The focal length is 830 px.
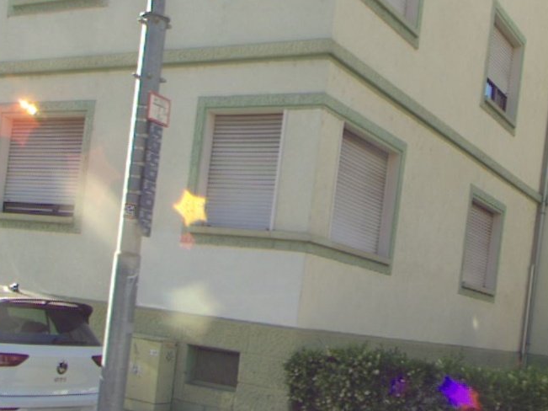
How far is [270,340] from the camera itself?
9.76 meters

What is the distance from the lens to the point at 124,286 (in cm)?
606

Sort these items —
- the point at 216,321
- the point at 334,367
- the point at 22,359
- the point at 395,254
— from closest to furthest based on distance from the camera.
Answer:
the point at 22,359
the point at 334,367
the point at 216,321
the point at 395,254

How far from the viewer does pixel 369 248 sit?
11.6 meters

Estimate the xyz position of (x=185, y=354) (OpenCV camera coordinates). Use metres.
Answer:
(-1.11, 1.82, 10.40)

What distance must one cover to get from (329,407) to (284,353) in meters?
0.88

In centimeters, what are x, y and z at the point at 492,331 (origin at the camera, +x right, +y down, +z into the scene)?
(423, 234, 1584)

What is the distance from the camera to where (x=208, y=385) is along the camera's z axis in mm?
10355

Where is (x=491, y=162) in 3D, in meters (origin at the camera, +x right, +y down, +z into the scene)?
(3.88, -0.71, 14.97)

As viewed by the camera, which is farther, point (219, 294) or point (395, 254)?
point (395, 254)

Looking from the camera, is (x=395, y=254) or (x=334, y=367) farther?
(x=395, y=254)

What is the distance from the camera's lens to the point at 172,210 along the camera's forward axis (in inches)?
431

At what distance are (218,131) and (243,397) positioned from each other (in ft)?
10.9

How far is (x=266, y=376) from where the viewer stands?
9722 mm

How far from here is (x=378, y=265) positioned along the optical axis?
11.3 metres

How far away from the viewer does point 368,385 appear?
891cm

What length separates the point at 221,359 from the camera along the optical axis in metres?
10.3

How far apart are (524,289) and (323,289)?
8.81 meters

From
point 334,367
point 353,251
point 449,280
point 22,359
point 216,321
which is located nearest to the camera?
point 22,359

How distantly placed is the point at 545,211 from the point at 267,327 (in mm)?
10011

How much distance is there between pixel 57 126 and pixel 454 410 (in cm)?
723

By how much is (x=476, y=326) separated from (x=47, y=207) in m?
7.81

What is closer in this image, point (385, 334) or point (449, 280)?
point (385, 334)
